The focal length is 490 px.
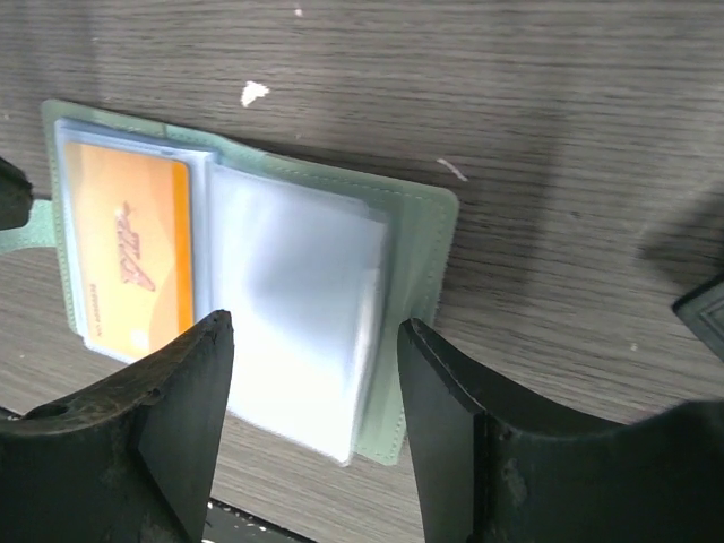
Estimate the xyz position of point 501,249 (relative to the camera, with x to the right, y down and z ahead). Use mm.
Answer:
(39, -6, 143)

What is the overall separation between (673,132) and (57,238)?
0.712 feet

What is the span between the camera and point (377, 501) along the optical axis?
7.80 inches

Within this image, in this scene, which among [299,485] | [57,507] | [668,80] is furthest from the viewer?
[299,485]

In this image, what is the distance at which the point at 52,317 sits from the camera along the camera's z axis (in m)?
0.226

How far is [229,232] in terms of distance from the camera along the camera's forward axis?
16.2 cm

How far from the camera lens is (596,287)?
138 mm

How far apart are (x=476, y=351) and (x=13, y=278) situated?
21.9cm

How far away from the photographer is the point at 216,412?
0.125 metres

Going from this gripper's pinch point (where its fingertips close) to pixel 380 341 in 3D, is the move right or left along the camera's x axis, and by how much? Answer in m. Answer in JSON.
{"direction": "right", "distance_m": 0.021}

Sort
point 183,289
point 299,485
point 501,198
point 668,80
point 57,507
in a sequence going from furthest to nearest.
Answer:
point 299,485 → point 183,289 → point 501,198 → point 668,80 → point 57,507

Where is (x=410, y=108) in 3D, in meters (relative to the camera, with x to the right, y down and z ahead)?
(0.013, -0.045, 0.136)

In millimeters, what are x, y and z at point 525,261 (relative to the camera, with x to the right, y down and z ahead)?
(46, -3, 142)

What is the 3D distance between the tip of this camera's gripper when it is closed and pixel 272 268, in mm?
27

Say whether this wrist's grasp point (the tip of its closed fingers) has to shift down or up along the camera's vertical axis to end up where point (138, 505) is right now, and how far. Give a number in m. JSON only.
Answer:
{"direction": "down", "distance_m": 0.019}

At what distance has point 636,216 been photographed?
5.05 inches

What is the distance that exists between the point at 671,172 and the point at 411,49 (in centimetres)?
7.1

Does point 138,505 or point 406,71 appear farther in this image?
point 406,71

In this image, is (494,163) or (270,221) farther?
(270,221)

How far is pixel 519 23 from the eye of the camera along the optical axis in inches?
4.74

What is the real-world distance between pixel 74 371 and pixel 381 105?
0.205 metres

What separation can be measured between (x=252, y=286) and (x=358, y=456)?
8.1 cm

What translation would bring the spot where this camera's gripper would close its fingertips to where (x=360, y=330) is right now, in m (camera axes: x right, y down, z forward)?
(0.014, 0.002, 0.010)

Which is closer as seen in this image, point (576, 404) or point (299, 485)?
point (576, 404)

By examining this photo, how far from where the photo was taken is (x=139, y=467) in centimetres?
7.3

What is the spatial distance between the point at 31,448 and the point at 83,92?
0.541 feet

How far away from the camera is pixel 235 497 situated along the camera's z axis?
9.05 inches
